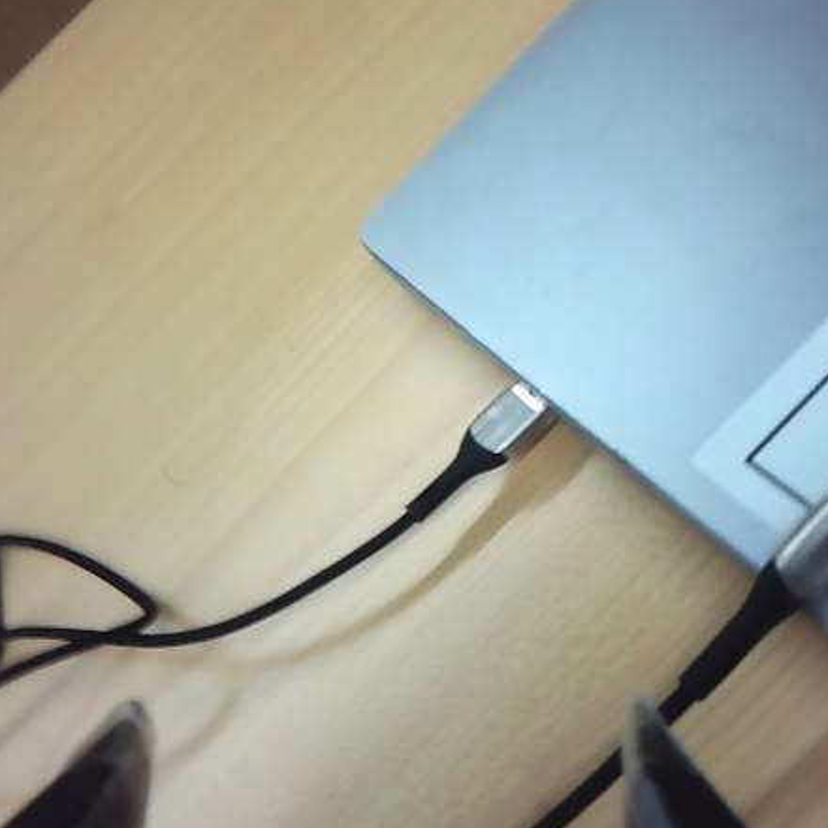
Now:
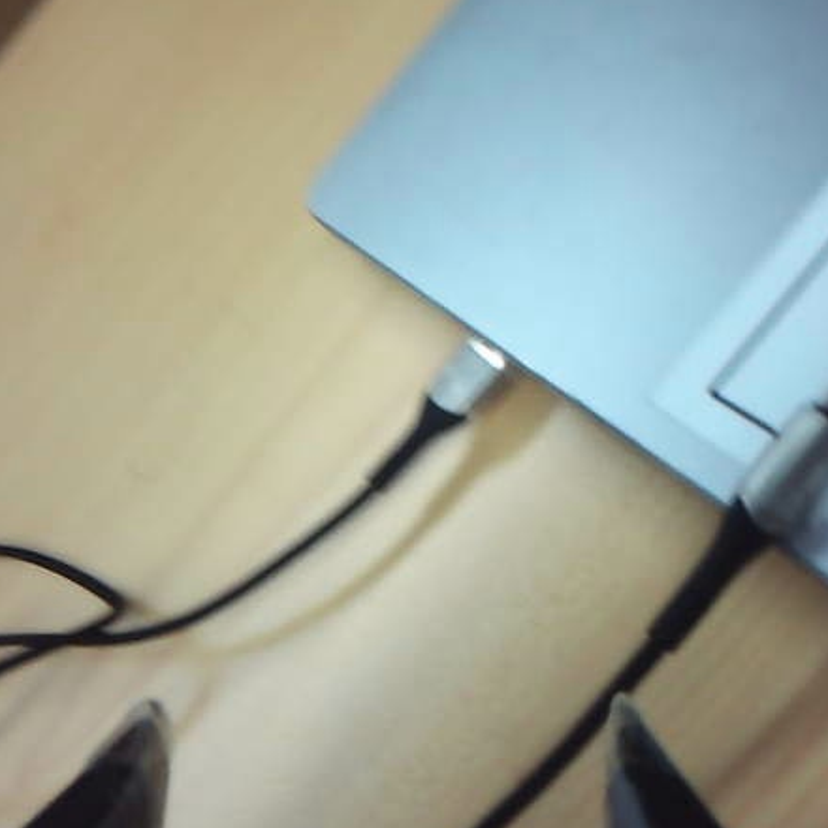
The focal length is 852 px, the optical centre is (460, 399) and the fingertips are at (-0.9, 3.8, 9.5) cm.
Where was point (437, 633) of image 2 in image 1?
[466, 662]
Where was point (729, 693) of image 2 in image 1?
[747, 742]
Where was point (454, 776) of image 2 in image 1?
[477, 801]
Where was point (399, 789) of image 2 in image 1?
[422, 810]
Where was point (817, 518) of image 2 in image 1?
out of view
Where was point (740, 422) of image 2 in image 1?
[773, 491]
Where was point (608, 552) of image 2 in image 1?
[636, 599]
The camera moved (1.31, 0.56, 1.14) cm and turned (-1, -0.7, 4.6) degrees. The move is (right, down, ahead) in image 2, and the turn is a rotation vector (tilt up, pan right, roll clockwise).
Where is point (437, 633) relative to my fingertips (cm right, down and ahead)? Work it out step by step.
In image 1: (466, 662)
Lens distortion: small
Corrected for the turn = (466, 662) rotated by (1, 0.7, -4.6) degrees = (497, 644)
Disparity in x = 497 - 437 = 60 px
Pixels from centre = 497 - 460 = 37 px
Depth = (focal length · move right - pixels from centre · move ahead) / disparity = (852 · 1.31 - 37 · 1.14) / 60 = (1116.12 - 42.18) / 60 = 1073.94 / 60 = 17.9 cm
Right of the camera = (x - centre x) · depth / focal length = (437 - 460) · 17.9 / 852 = -0.5 cm
Down from the camera = (y - centre y) · depth / focal length = (633 - 399) · 17.9 / 852 = 4.9 cm
Offset = (right, down, depth) - fingertips = (-0.5, 4.9, 17.9) - (-0.9, 3.8, 9.5) = (0.4, 1.1, 8.4) cm
Between the fingers? no
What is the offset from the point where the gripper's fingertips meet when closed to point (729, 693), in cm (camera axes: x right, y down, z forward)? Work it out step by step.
In image 1: (747, 742)
Lens distortion: small
Corrected for the turn = (747, 742) rotated by (1, 0.7, -4.6) degrees = (783, 702)
Disparity in x = 783 - 729 = 54 px
Pixels from centre = 783 - 460 = 323 px
Depth = (focal length · move right - pixels from centre · move ahead) / disparity = (852 · 1.31 - 323 · 1.14) / 54 = (1116.12 - 368.22) / 54 = 747.9 / 54 = 13.8 cm
Right of the camera = (x - centre x) · depth / focal length = (729 - 460) · 13.8 / 852 = 4.4 cm
Down from the camera = (y - centre y) · depth / focal length = (693 - 399) · 13.8 / 852 = 4.8 cm
Offset = (right, down, depth) - fingertips = (4.4, 4.8, 13.8) - (-0.9, 3.8, 9.5) = (5.3, 1.0, 4.3) cm
Between the fingers? no
